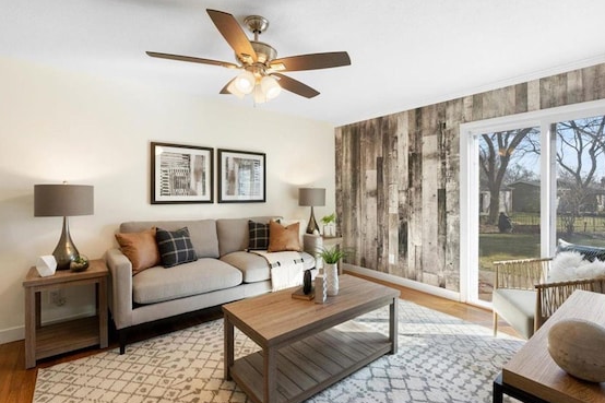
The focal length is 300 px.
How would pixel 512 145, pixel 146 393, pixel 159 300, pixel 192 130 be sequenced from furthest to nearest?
1. pixel 192 130
2. pixel 512 145
3. pixel 159 300
4. pixel 146 393

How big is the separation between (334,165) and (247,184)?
169 centimetres

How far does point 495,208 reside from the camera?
3.27 meters

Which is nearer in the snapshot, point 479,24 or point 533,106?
point 479,24

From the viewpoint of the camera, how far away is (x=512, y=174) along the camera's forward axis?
10.3 ft

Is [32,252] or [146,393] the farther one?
[32,252]

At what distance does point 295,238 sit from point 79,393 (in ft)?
7.66

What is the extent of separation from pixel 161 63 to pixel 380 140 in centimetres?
291

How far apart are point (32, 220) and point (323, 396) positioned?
115 inches

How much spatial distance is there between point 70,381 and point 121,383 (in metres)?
0.37

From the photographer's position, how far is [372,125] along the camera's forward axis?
444 centimetres

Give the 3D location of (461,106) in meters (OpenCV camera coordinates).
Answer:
(1.85, -1.10, 3.40)

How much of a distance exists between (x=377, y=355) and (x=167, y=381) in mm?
1483

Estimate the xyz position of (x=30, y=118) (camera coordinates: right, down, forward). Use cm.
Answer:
(-244, -75, 279)

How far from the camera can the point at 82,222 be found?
10.0ft

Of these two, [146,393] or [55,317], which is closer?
[146,393]

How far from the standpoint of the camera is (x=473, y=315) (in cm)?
310

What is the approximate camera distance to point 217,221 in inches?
147

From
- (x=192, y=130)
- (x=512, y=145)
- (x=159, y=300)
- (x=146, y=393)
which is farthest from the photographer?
(x=192, y=130)

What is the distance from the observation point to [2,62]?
105 inches

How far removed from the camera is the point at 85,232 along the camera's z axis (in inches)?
121

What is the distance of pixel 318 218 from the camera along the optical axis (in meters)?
4.93

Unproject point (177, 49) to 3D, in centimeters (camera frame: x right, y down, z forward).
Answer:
(-102, -125, 250)
